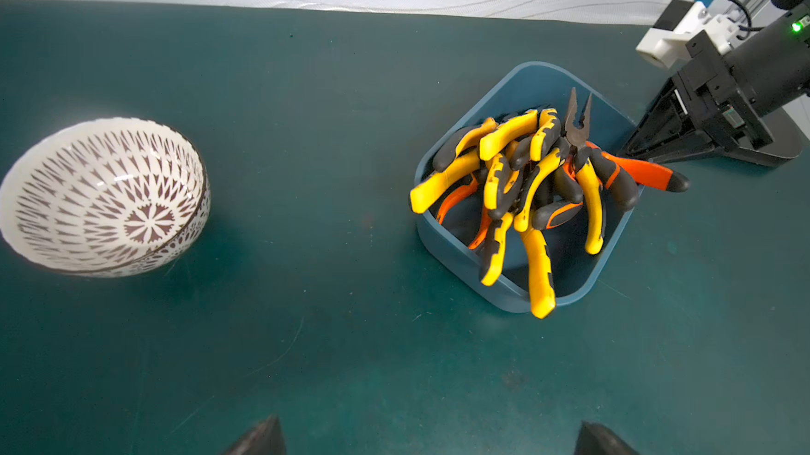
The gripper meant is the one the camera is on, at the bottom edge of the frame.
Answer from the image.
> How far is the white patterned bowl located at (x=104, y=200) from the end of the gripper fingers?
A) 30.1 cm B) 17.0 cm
A)
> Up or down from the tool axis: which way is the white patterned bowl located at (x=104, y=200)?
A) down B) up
B)
